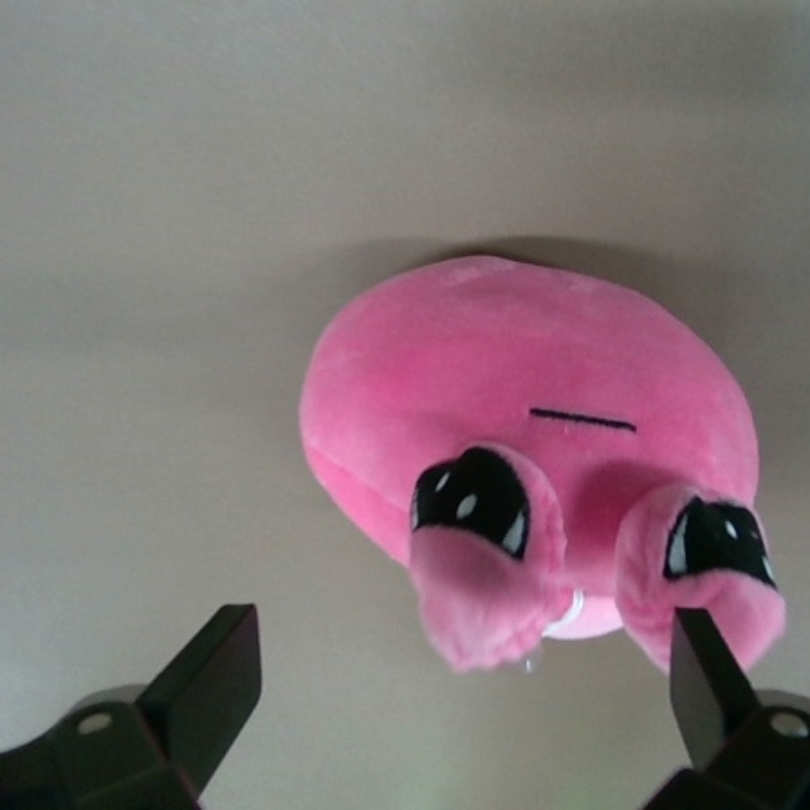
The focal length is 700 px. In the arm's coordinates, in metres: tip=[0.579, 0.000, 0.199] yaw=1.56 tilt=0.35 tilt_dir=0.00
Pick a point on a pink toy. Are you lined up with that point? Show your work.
Pink toy: pixel (522, 426)
Going straight down, the gripper lands at: (466, 631)
Offset right in the picture ~ 0.015 m
Offset up in the picture ~ 0.019 m
Picture right, in the arm's axes = (cos(yaw), sin(yaw)) = (cos(1.56), sin(1.56)) = (0.011, 1.000)
Picture up, in the arm's axes = (-sin(yaw), cos(yaw)) = (-1.000, 0.011)
Move = offset right * picture right + offset up * picture up = 0.015 * (0.011, 1.000) + 0.019 * (-1.000, 0.011) = (-0.019, 0.015) m
New position = tip + move = (0.579, 0.000) + (-0.019, 0.015) = (0.560, 0.015) m
Length of the move = sqrt((-0.019)**2 + 0.015**2) = 0.024 m
Lined up (within 0.02 m)? 0.024 >= 0.02, so no
